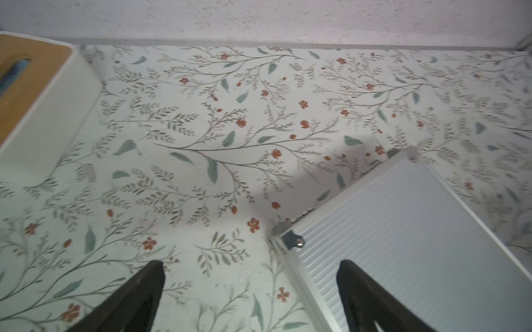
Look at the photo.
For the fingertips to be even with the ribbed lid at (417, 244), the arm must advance 7.3 centimeters.
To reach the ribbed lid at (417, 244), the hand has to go right.
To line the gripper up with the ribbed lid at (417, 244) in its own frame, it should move 16.6 centimeters right and 6.7 centimeters down.
